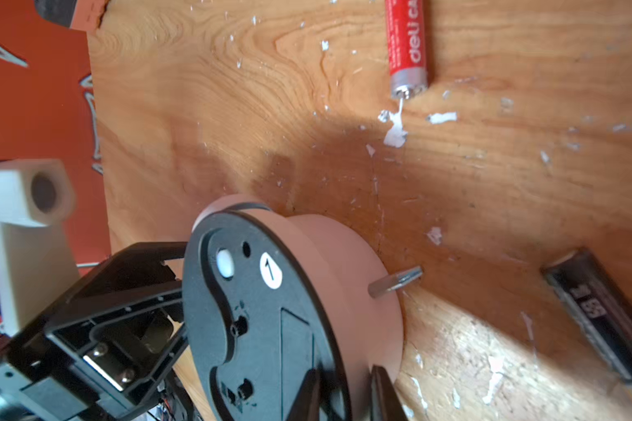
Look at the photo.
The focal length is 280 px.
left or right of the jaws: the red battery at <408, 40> Pretty sure it's right.
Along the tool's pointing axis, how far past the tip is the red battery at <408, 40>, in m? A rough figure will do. 0.05 meters ahead.
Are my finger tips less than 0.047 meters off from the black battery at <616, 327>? No
